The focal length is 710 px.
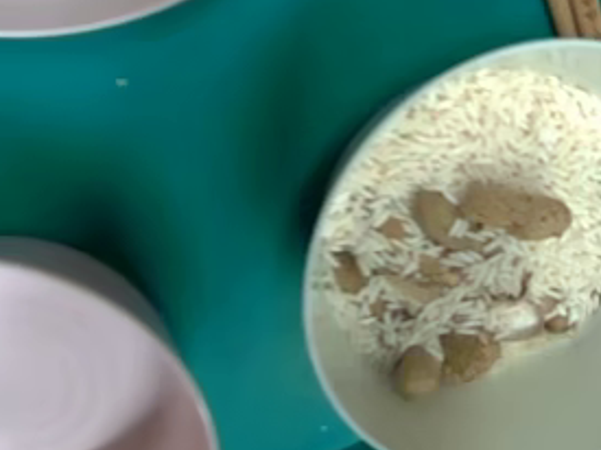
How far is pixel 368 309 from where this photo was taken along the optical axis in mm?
206

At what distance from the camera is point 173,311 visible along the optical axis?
0.714ft

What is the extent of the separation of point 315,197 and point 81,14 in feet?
0.267

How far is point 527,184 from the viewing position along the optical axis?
0.194 metres

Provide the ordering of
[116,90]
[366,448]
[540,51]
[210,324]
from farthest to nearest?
1. [366,448]
2. [210,324]
3. [116,90]
4. [540,51]

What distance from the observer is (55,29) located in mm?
173

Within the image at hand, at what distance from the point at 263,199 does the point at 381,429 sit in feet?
0.238

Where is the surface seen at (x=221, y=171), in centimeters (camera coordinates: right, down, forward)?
(-2.3, -1.5, 20.5)

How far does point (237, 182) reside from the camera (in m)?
0.206

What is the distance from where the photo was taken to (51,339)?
0.203 metres

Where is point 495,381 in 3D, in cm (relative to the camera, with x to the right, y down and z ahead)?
(5.9, 4.7, 21.4)

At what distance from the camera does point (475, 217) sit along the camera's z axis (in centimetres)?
19.0

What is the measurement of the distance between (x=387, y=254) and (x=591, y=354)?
0.237ft

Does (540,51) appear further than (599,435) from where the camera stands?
No

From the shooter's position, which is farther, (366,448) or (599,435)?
(366,448)

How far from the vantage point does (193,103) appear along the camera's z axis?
0.197 m

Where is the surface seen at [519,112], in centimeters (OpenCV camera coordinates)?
(5.8, -3.0, 18.7)

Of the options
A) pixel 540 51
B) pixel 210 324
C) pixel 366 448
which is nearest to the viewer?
pixel 540 51

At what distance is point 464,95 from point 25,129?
119 mm

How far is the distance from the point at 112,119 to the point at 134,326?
0.063 meters

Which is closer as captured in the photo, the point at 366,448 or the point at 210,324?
the point at 210,324

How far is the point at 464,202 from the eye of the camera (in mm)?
192

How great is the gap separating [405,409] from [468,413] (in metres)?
0.020
